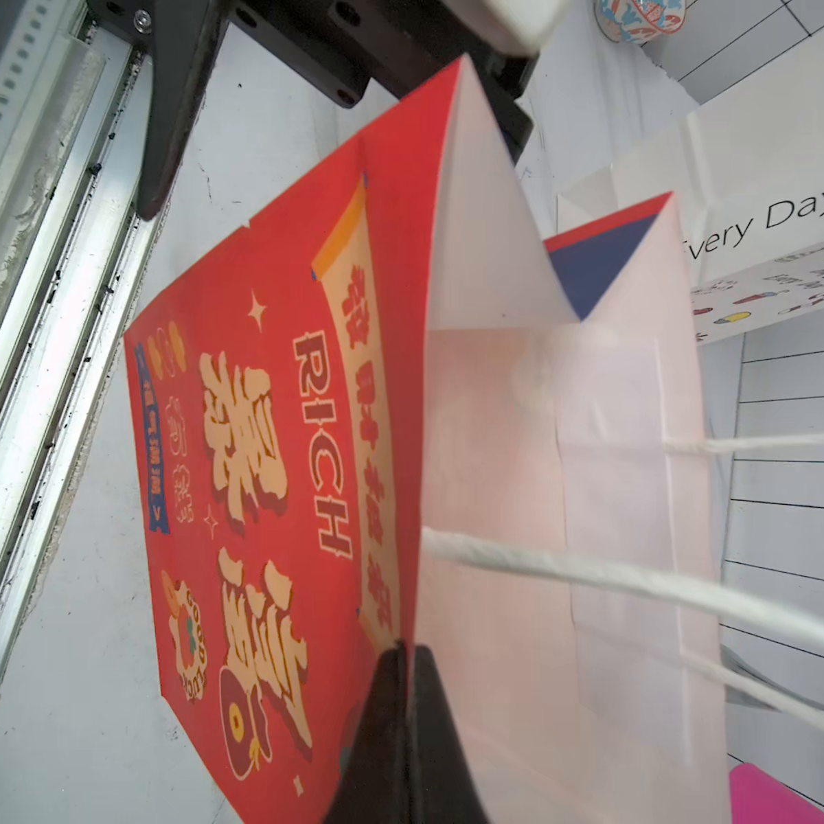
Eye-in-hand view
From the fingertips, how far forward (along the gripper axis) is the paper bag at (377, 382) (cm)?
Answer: 1.8
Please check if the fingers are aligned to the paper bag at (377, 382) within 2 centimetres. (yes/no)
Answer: No.
